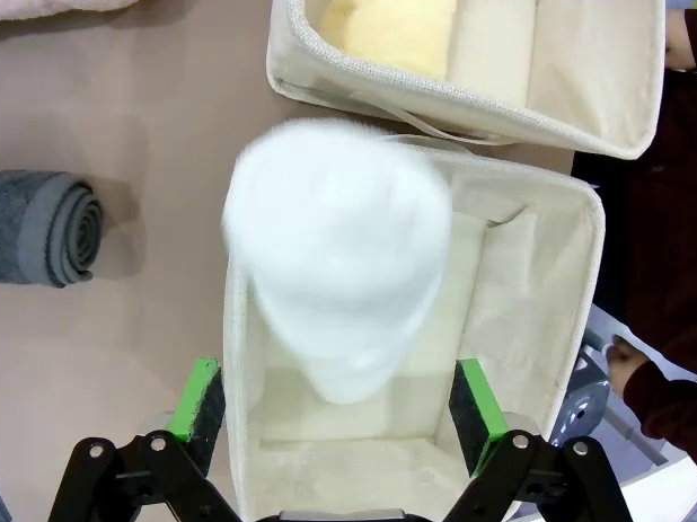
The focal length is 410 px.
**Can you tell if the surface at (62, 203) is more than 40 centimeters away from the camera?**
nope

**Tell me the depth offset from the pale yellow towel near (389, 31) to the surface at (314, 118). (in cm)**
approximately 8.3 centimeters

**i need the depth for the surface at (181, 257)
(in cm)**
approximately 28.8 centimeters

